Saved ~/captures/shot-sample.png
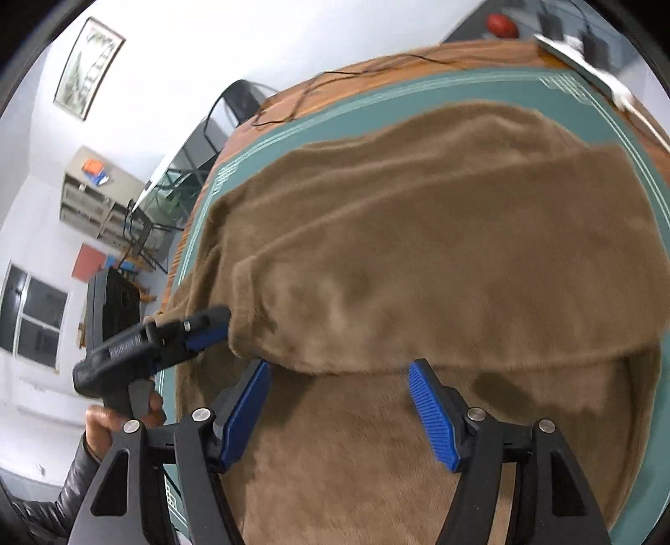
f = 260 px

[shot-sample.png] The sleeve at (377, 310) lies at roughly 0.173 m from the camera.
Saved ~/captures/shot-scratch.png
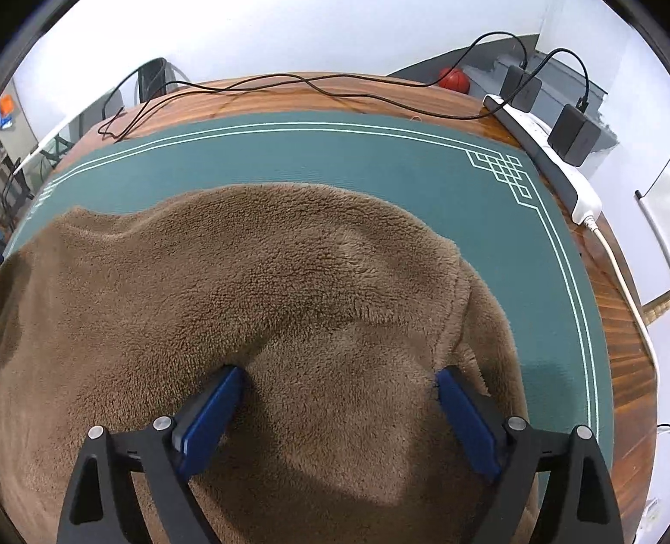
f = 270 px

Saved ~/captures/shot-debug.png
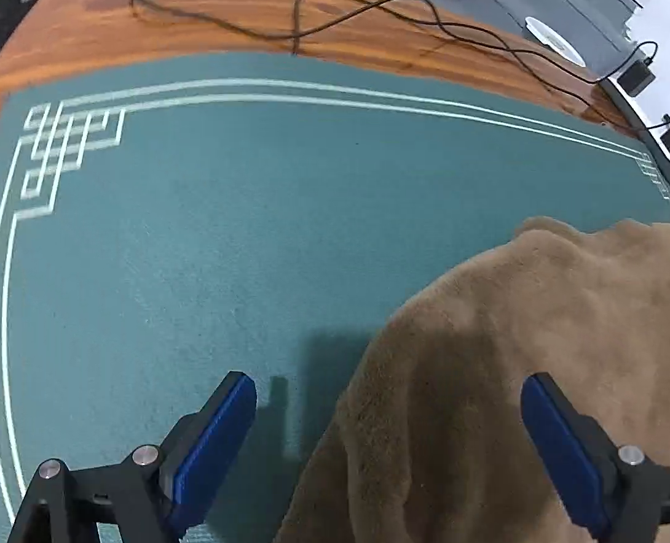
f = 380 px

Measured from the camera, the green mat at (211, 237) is 0.172 m away.
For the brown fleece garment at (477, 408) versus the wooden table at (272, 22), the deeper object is the wooden table.
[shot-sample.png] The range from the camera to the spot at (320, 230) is 0.216 m.
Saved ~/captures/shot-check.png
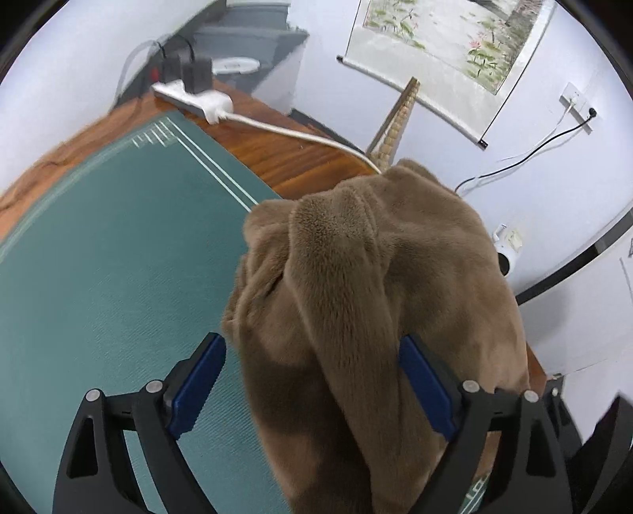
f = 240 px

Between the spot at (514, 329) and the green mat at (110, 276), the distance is 0.380 m.
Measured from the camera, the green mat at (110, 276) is 0.187 m away.
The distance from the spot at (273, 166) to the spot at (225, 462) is 0.329 m.
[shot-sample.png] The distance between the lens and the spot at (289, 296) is 0.211 m.
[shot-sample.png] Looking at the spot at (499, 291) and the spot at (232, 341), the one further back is the spot at (232, 341).
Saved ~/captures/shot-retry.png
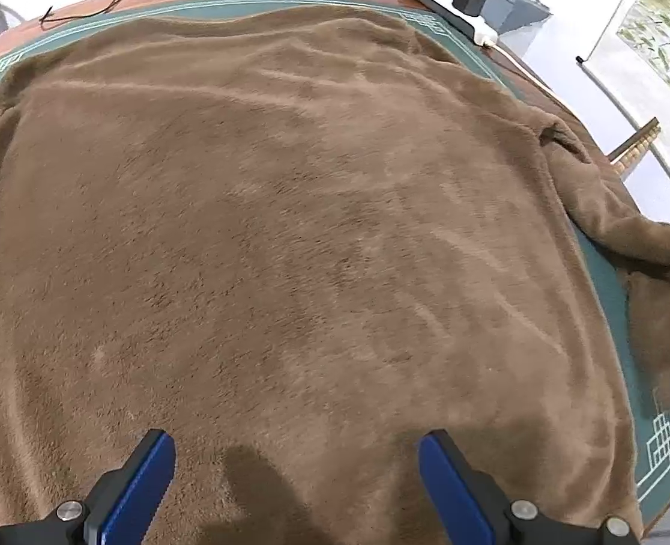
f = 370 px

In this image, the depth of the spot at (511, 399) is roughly 0.193 m.
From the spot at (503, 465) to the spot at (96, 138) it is 0.349 m.
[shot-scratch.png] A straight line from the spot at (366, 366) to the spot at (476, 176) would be 0.199 m long.
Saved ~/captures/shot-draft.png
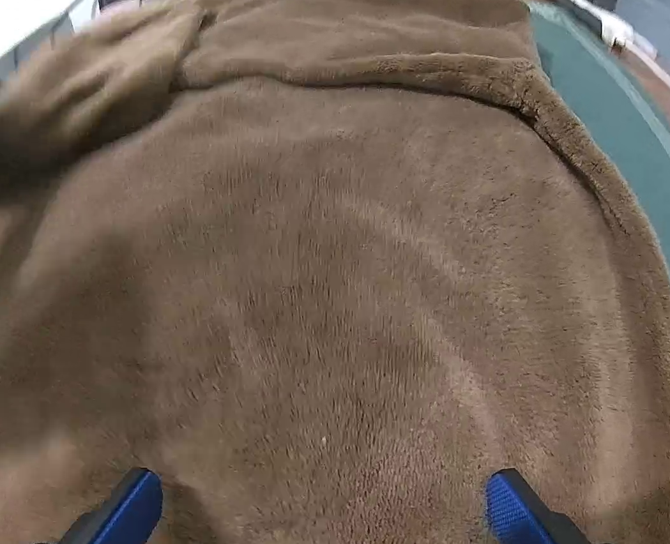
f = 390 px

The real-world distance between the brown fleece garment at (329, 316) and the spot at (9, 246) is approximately 0.186 m.
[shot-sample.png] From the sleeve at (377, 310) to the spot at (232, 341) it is 0.132 m.
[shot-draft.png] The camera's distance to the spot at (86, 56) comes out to 0.265 m.
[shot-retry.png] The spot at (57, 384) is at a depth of 0.143 m.
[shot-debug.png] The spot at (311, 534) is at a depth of 0.115 m.
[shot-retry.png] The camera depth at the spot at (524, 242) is 0.257 m.
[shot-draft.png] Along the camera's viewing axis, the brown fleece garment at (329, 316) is 0.128 m out.
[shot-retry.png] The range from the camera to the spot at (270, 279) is 0.196 m.
